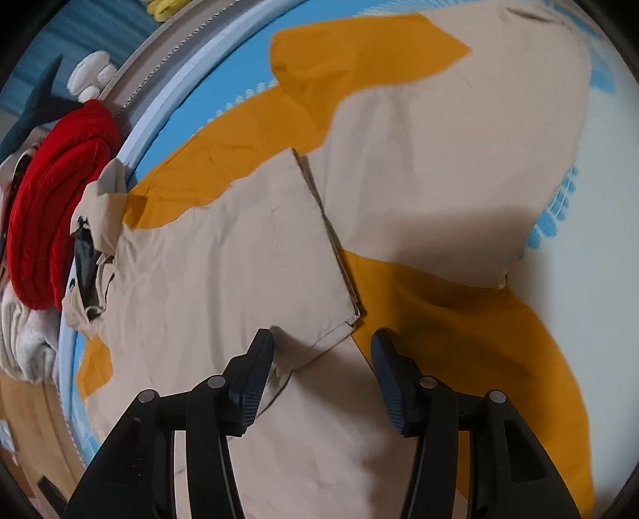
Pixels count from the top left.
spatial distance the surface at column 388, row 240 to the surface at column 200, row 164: 18.7 cm
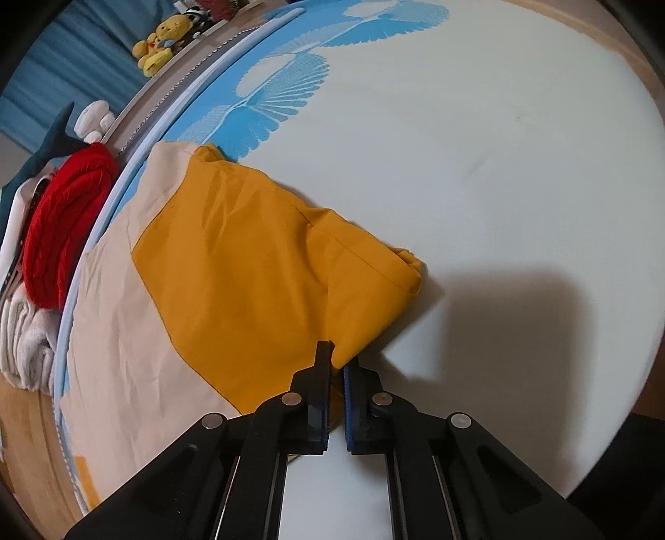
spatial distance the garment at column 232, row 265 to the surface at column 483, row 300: 14.6 cm
